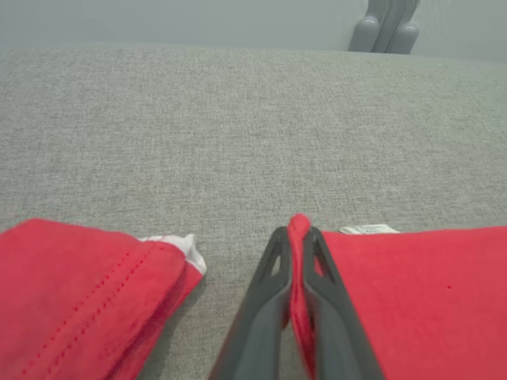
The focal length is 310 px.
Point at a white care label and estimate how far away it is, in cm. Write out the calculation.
Location: (371, 229)
Edge pixels: (339, 231), (393, 228)
Apparent size = sqrt((393 - 339)^2 + (231 - 228)^2) = 54 px
True size: about 2.9 cm
Depth = focal length * true size / apparent size = 310 * 2.9 / 54 = 16.6 cm
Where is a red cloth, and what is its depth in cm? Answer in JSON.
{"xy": [35, 311], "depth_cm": 8.0}
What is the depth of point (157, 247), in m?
0.113
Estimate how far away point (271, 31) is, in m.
0.492
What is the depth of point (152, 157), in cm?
16.8
